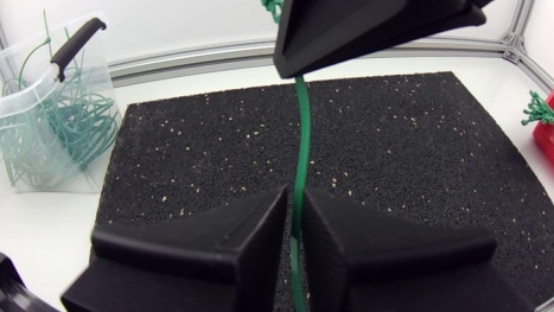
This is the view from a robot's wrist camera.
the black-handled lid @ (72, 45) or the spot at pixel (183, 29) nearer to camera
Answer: It's the black-handled lid @ (72, 45).
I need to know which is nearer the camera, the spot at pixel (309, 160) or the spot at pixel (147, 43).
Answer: The spot at pixel (309, 160), by the look of it.
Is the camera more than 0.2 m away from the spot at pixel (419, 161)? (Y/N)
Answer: Y
